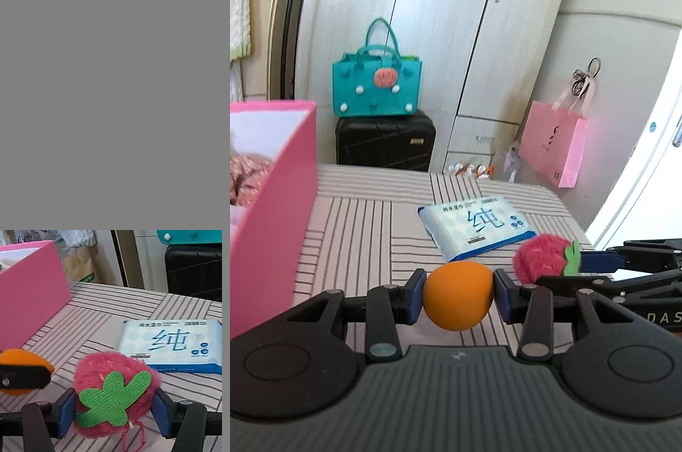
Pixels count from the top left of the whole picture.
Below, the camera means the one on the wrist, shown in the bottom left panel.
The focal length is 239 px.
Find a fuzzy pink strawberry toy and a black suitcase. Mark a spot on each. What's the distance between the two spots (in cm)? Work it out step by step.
Fuzzy pink strawberry toy: pixel (112, 393), depth: about 13.3 cm
Black suitcase: pixel (212, 271), depth: about 78.3 cm
Gap across the image: about 45.3 cm
Depth gap = 78.3 - 13.3 = 65.0 cm
Distance = sqrt(gap across the image^2 + depth gap^2) = sqrt(45.3^2 + 65.0^2) = 79.2 cm
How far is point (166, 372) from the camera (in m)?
0.242
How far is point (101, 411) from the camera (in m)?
0.132
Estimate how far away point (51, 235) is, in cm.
140.2
